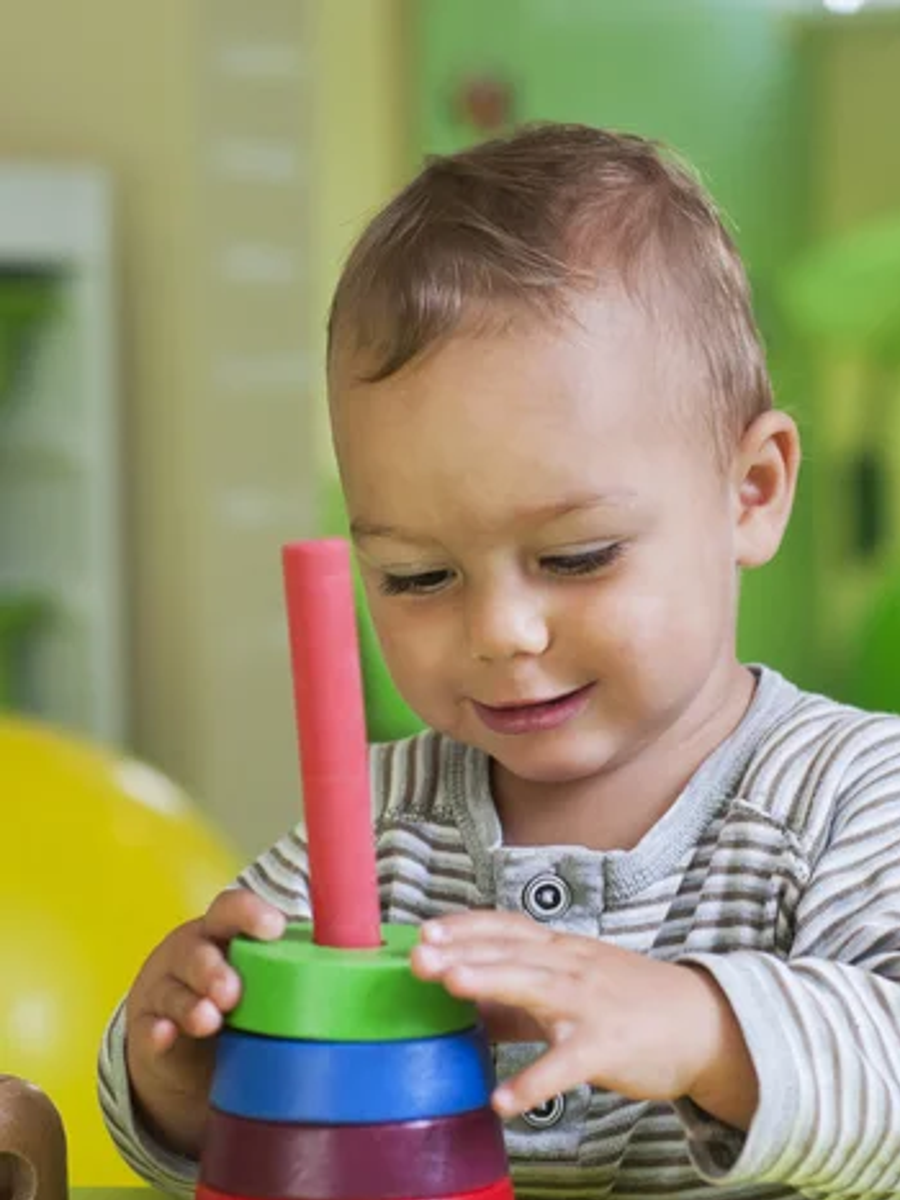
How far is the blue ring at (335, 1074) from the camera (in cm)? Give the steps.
Edges: (213, 1079), (491, 1079)
True size ≈ 7.3 cm
Size in the image = 491 − 213 = 278 px
Focal length ≈ 4440 px
Depth = focal length × true size / size in the image = 4440 × 7.3 / 278 = 116.6 cm
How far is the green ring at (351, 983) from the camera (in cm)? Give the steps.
Edges: (229, 1018), (475, 1014)
True size ≈ 6.5 cm
Size in the image = √((475 − 229)² + (1018 − 1014)²) = 246 px
Depth = focal length × true size / size in the image = 4440 × 6.5 / 246 = 117.3 cm
